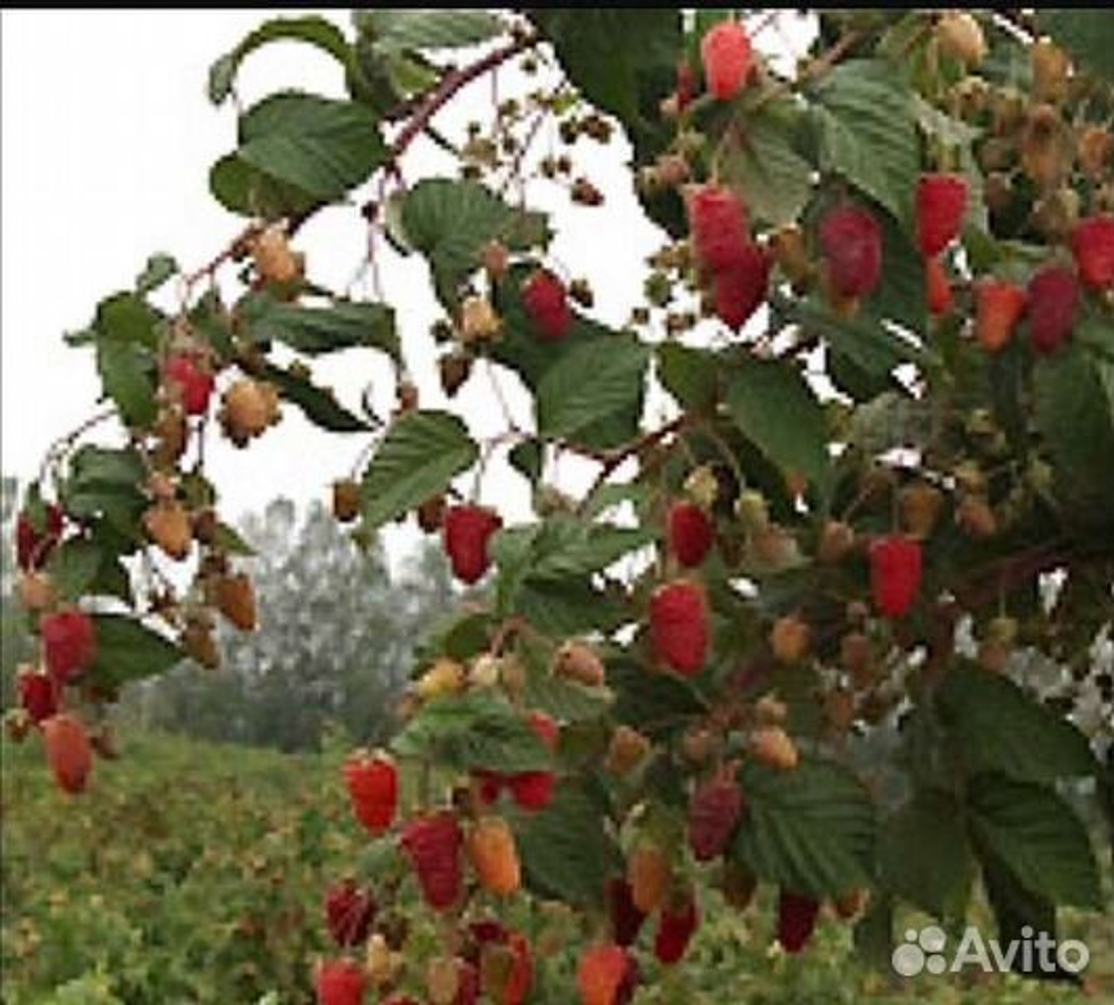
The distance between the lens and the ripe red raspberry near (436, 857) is 1.16 metres.
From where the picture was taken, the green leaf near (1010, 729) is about 1.33 metres away.
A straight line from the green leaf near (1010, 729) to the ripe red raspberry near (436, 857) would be 0.26 metres long.
